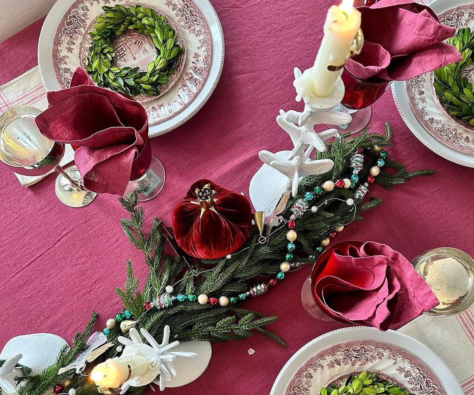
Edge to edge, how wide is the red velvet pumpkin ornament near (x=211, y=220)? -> ~11.4 centimetres
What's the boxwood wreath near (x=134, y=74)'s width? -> ~15.0 centimetres
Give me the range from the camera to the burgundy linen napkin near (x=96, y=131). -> ~88.2 centimetres
